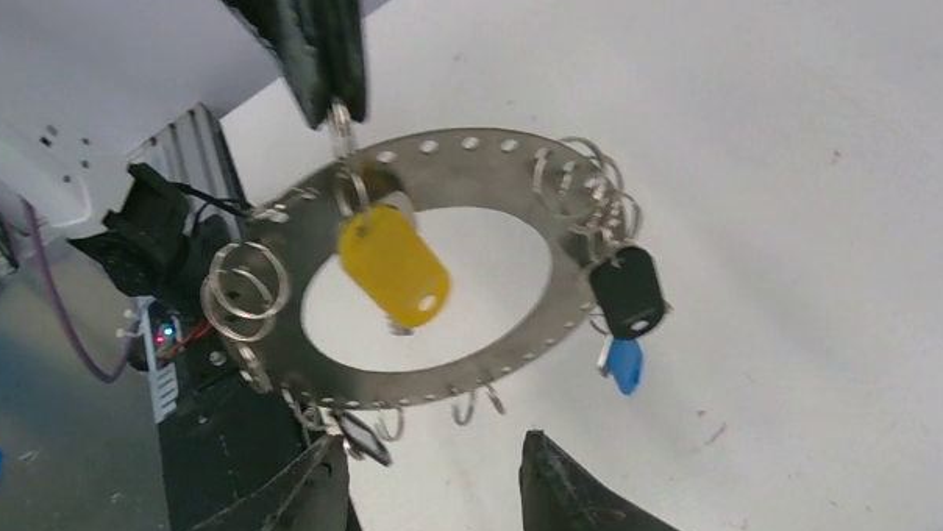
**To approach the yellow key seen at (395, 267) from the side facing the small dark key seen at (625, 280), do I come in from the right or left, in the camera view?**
Right

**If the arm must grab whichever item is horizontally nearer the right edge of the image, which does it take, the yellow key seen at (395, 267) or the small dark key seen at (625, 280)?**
The small dark key

